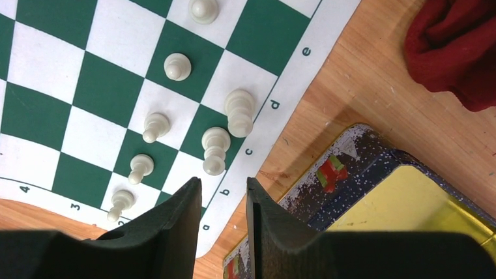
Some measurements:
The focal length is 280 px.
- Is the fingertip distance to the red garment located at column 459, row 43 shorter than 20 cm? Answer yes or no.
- Yes
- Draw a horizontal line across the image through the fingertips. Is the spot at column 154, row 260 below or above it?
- Below
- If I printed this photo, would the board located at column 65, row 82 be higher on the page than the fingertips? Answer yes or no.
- Yes
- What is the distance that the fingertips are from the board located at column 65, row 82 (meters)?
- 0.117 m
